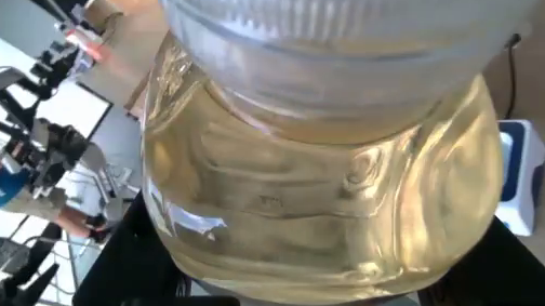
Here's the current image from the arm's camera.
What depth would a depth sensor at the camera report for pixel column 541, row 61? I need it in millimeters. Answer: 451
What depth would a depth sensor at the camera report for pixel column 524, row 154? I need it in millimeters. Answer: 353
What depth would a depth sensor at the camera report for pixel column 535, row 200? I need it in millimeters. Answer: 373
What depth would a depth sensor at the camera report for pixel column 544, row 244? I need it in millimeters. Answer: 352
